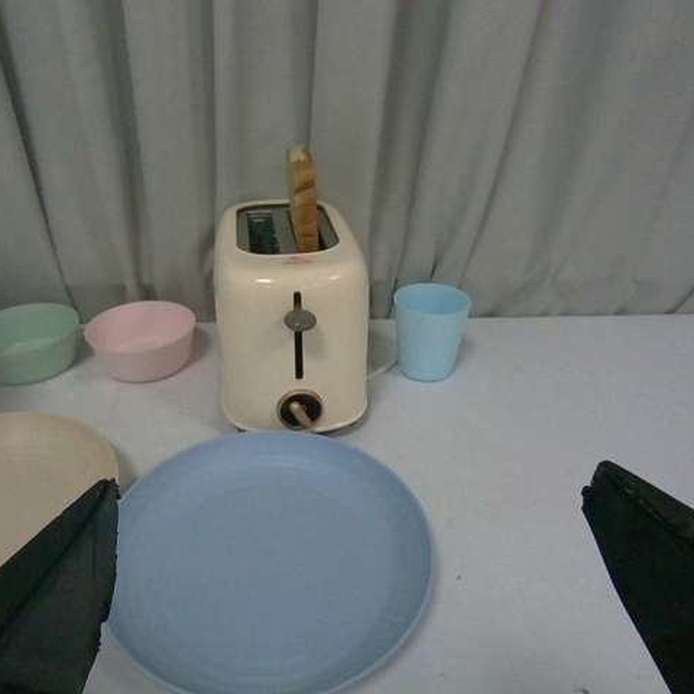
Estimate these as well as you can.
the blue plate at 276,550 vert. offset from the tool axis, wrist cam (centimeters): down: 25.7
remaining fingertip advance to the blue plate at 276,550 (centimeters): 20.9
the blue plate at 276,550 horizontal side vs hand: left
